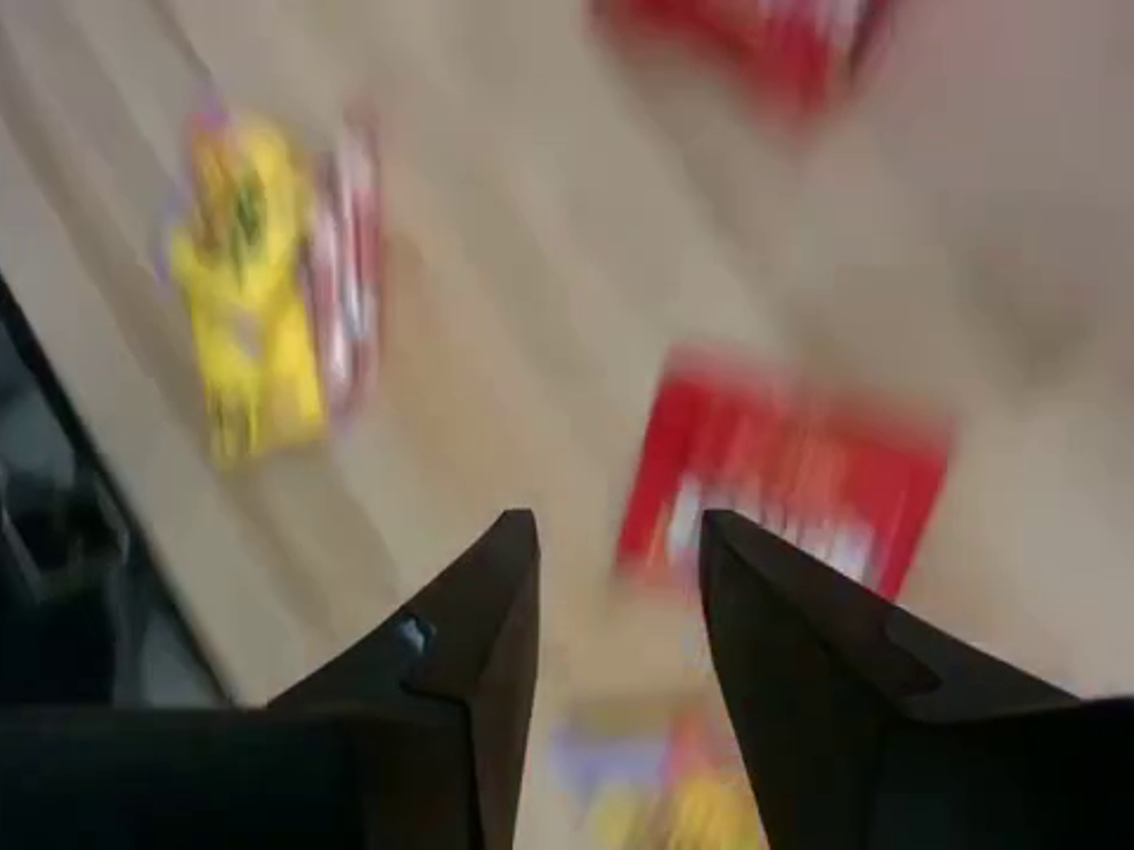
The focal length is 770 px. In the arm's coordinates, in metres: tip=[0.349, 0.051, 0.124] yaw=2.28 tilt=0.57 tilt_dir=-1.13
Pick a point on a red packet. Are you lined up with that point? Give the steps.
Red packet: at (766, 449)
Spot straight below the gripper: (844, 405)
Gap right in the picture: about -0.020 m
Gap up in the picture: about -0.014 m
Picture right, in the arm's axes = (cos(yaw), sin(yaw)) = (cos(2.28), sin(2.28)) = (-0.651, 0.759)
Picture up, in the arm's axes = (-sin(yaw), cos(yaw)) = (-0.759, -0.651)
Move = gap right * picture right + gap up * picture up = -0.020 * (-0.651, 0.759) + (-0.014) * (-0.759, -0.651) = (0.024, -0.006) m
Target = tip + move = (0.349, 0.051) + (0.024, -0.006) = (0.373, 0.045) m
Distance to move = sqrt(0.024^2 + (-0.006)^2) = 0.025 m
Lined up (within 0.02 m)? 0.025 >= 0.02, so no
